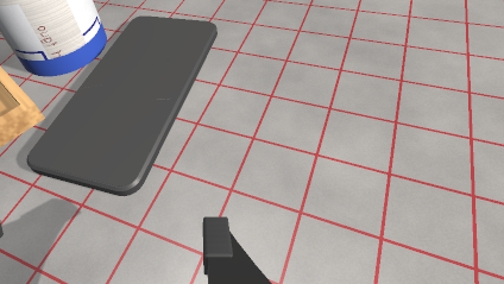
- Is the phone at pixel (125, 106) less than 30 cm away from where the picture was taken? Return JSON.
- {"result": true}
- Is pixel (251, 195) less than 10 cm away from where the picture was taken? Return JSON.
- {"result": false}
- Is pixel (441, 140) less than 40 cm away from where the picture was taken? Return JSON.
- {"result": true}
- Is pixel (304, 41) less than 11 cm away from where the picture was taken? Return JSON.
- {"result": false}
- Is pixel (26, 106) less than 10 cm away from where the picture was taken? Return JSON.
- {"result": false}
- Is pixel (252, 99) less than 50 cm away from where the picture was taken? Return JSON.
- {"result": true}
